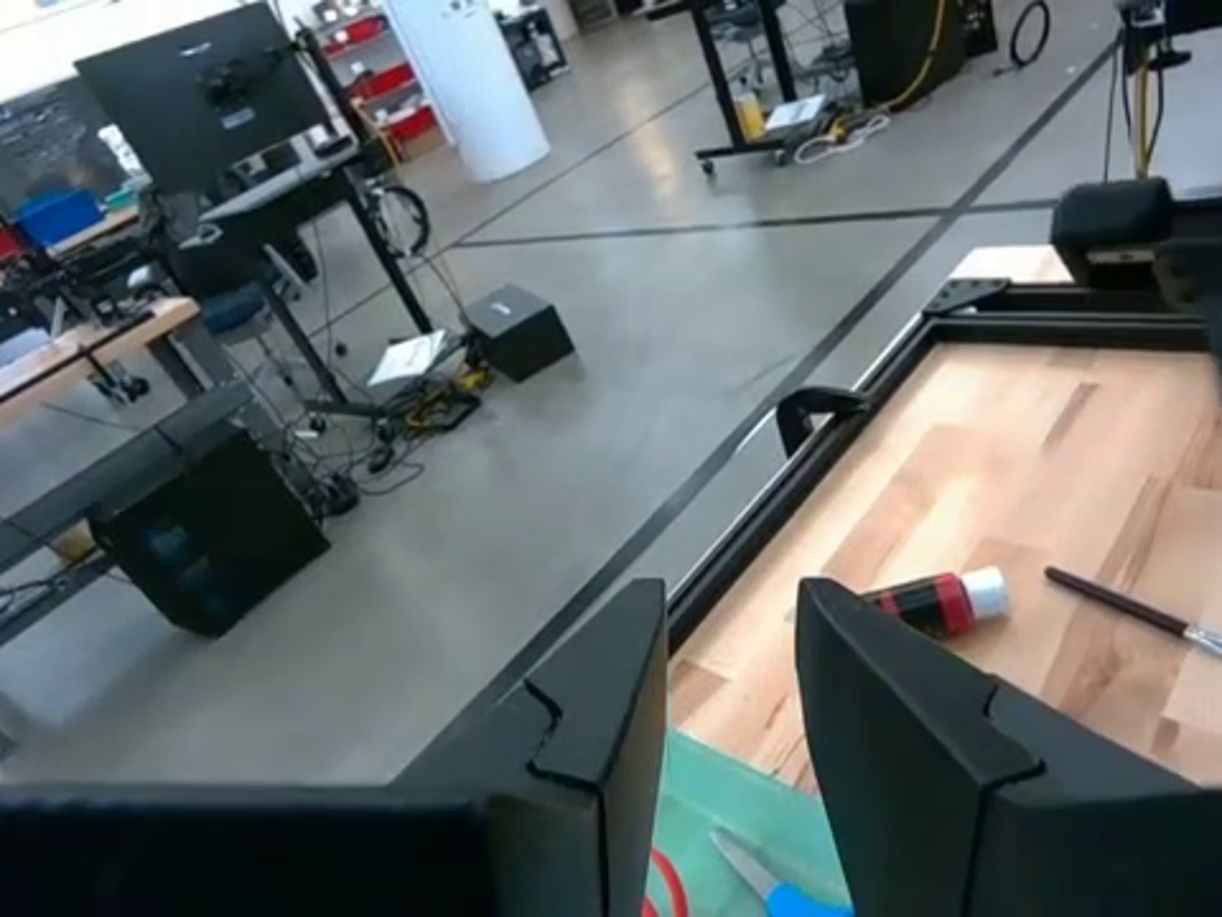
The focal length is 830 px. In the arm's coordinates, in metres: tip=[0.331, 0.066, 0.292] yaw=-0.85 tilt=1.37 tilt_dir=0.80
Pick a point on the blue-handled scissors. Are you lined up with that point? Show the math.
Blue-handled scissors: pixel (744, 862)
Where the gripper would land if lowered straight down: below the image
Error right in the image: about -0.075 m
Error up in the image: about 0.155 m
Image right, in the arm's axes = (cos(yaw), sin(yaw)) = (cos(-0.85), sin(-0.85)) = (0.660, -0.751)
Image up, in the arm's axes = (-sin(yaw), cos(yaw)) = (0.751, 0.660)
Move = error right * image right + error up * image up = -0.075 * (0.660, -0.751) + 0.155 * (0.751, 0.660) = (0.067, 0.159) m
Goal = tip + move = (0.331, 0.066) + (0.067, 0.159) = (0.398, 0.225) m
Length of the move = sqrt(0.067^2 + 0.159^2) = 0.173 m
Lined up (within 0.02 m)? 0.173 >= 0.02, so no
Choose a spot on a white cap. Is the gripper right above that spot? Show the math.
White cap: pixel (983, 582)
Where the gripper would land if lowered straight down: below the image
Error right in the image: about 0.083 m
Error up in the image: about 0.277 m
Image right, in the arm's axes = (cos(yaw), sin(yaw)) = (cos(-0.85), sin(-0.85)) = (0.660, -0.751)
Image up, in the arm's axes = (-sin(yaw), cos(yaw)) = (0.751, 0.660)
Move = error right * image right + error up * image up = 0.083 * (0.660, -0.751) + 0.277 * (0.751, 0.660) = (0.263, 0.120) m
Goal = tip + move = (0.331, 0.066) + (0.263, 0.120) = (0.594, 0.186) m
Length of the move = sqrt(0.263^2 + 0.120^2) = 0.289 m
Lined up (within 0.02 m)? 0.289 >= 0.02, so no
